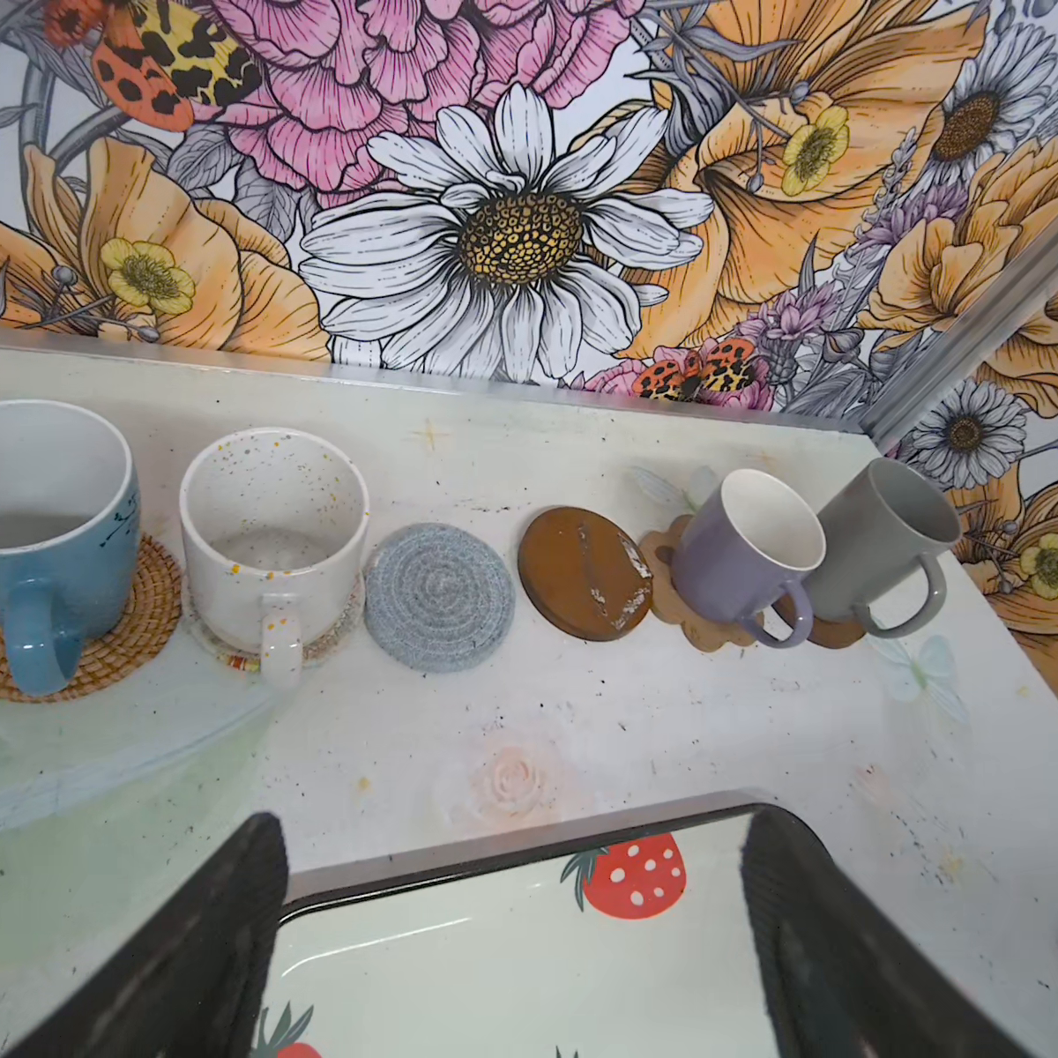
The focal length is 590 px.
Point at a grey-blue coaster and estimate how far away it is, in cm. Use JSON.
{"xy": [437, 582], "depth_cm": 41.7}
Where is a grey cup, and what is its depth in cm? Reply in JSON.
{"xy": [890, 519], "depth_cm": 43.7}
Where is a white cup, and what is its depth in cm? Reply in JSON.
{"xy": [272, 490], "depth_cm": 35.4}
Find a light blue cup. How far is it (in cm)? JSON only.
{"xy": [14, 482], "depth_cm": 29.0}
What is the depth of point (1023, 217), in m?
0.606
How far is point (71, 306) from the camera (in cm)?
45.7
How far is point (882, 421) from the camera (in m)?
0.800
